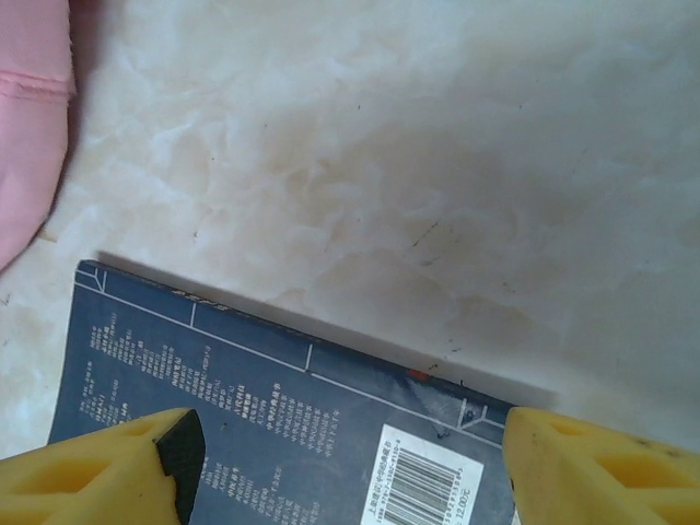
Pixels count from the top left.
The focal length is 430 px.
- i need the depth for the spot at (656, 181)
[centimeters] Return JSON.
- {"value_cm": 10.4}
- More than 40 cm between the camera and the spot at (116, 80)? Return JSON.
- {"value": false}
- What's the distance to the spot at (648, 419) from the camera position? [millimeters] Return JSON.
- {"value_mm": 106}
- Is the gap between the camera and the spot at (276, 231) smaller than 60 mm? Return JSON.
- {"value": false}
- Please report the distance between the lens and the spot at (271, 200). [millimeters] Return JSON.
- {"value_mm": 150}
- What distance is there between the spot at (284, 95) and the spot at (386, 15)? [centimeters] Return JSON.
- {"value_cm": 4.1}
